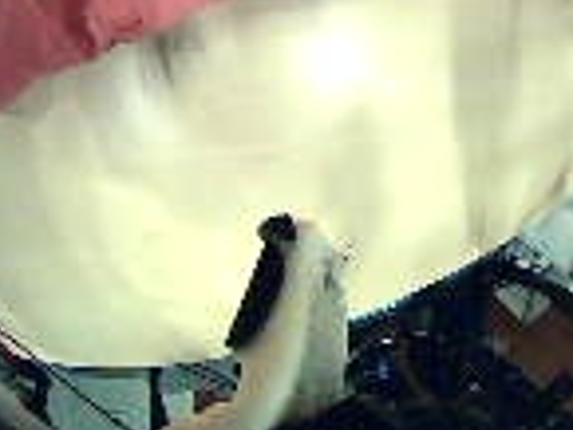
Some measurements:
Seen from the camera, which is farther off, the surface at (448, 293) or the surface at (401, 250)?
the surface at (448, 293)
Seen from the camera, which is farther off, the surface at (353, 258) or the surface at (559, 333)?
the surface at (559, 333)
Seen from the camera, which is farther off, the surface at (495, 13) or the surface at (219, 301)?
the surface at (219, 301)
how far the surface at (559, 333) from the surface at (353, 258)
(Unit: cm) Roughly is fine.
163 centimeters
